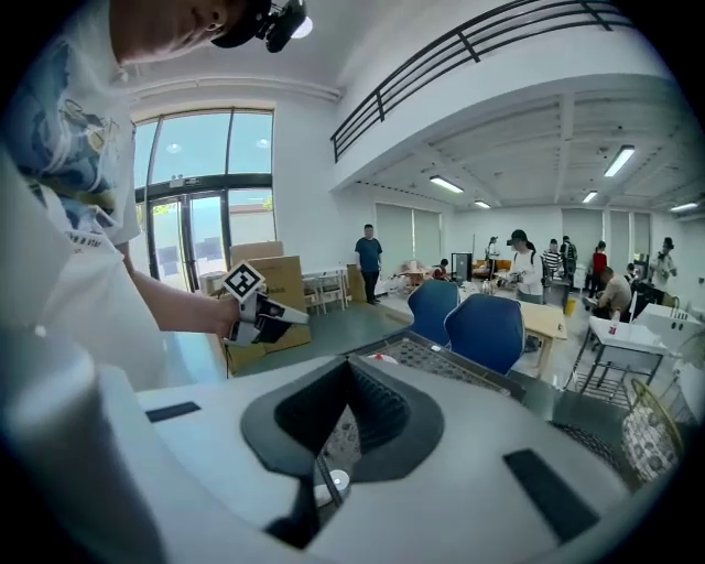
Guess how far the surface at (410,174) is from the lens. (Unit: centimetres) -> That's 295.2 cm.
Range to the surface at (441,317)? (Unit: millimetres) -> It's about 1041 mm away.
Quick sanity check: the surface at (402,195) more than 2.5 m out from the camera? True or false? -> True.
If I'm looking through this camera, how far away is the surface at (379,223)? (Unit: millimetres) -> About 3997 mm.
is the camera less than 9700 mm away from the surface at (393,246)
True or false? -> True.
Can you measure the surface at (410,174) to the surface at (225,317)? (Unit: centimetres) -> ~369.1 cm
